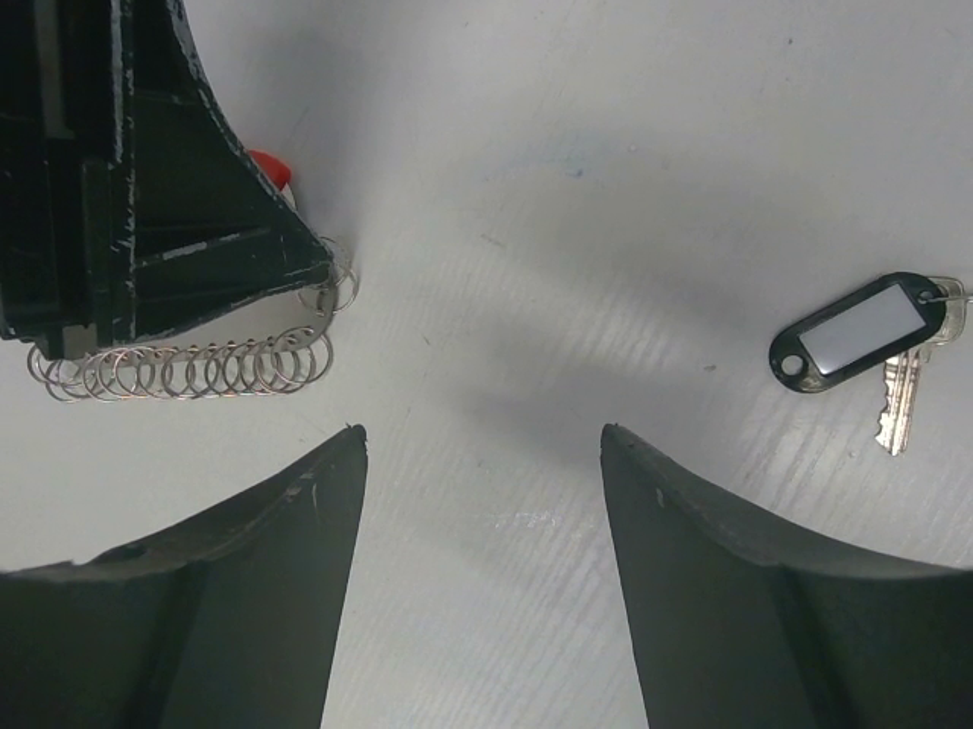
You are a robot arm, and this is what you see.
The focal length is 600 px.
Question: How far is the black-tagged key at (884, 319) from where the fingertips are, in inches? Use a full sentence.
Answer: The black-tagged key at (884, 319) is located 4.9 in from the end effector's fingertips.

